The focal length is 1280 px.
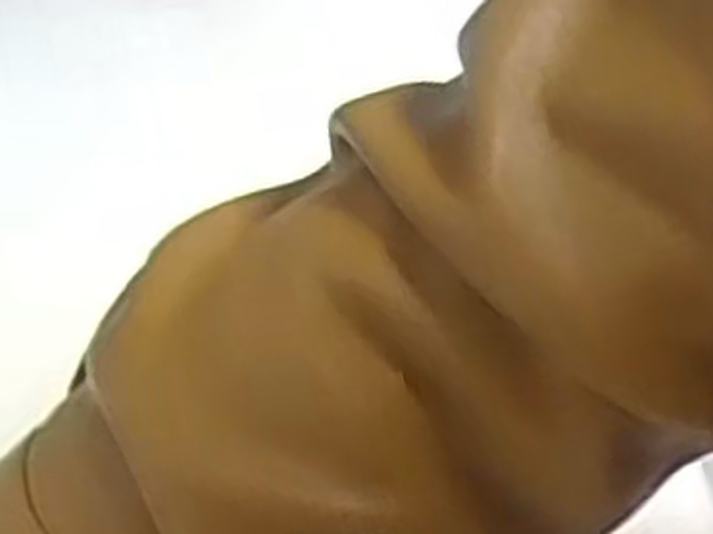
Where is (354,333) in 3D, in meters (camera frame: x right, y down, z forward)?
(0.000, 0.012, 0.239)

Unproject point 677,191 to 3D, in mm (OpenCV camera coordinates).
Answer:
(54, -13, 218)

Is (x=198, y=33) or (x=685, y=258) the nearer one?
(x=685, y=258)

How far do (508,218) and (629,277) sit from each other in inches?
0.92

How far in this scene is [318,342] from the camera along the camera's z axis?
241 mm

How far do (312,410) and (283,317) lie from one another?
1.8cm

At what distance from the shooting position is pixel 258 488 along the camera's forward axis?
0.793 feet

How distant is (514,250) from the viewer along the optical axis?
0.226 meters

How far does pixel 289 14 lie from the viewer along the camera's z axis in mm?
933

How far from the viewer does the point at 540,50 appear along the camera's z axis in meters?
0.231

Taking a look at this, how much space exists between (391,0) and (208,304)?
0.671 m

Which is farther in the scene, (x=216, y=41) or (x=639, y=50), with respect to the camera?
(x=216, y=41)

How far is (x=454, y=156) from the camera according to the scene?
0.236m

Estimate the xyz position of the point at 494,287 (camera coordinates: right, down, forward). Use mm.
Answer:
(25, 4, 227)

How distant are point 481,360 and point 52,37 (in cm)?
73.8

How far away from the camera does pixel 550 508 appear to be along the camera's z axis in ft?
0.842

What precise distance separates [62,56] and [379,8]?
23.5cm

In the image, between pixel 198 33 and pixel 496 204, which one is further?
pixel 198 33

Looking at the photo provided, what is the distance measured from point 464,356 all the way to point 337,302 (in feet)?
0.085

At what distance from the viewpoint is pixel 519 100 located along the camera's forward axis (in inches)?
9.05

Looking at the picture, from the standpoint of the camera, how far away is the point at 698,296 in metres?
0.223

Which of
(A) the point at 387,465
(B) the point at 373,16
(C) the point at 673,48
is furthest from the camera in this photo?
(B) the point at 373,16

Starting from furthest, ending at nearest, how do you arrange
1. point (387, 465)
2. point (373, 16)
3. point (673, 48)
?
point (373, 16)
point (387, 465)
point (673, 48)
